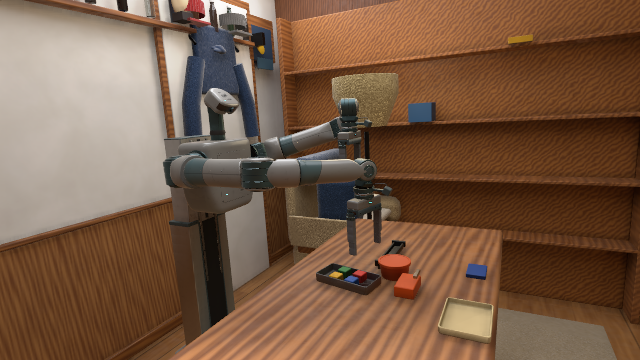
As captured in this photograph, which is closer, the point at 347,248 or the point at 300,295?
the point at 300,295

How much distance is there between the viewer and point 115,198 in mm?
2080

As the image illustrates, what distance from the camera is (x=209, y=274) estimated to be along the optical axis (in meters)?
1.692

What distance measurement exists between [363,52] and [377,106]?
41.51 inches

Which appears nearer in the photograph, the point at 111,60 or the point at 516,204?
the point at 111,60

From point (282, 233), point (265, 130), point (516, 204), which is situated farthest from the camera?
point (282, 233)

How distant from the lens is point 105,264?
203.4 centimetres

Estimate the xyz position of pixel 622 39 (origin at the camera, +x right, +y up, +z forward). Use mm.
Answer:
(1766, 820, 2118)

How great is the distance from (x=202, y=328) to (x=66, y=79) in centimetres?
141.0

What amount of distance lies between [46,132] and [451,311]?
1.944 m

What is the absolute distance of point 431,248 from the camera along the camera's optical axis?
4.743 feet

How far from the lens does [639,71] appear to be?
211.0cm

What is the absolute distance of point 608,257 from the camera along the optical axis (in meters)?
2.346

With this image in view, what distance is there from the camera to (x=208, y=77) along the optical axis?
2552 millimetres

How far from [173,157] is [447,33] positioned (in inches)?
82.61

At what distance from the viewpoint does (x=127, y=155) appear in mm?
2137

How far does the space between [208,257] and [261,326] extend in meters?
0.795

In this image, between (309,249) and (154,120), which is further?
(309,249)

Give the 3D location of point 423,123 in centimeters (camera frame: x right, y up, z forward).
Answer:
(73.0, 39.8, 255.9)

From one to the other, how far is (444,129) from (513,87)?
1.678 feet

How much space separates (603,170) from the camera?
2274 millimetres

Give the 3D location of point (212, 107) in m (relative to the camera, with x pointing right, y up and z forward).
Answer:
(-0.430, 0.290, 1.451)

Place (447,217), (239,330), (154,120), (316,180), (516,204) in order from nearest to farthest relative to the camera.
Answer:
(239,330) → (316,180) → (154,120) → (516,204) → (447,217)
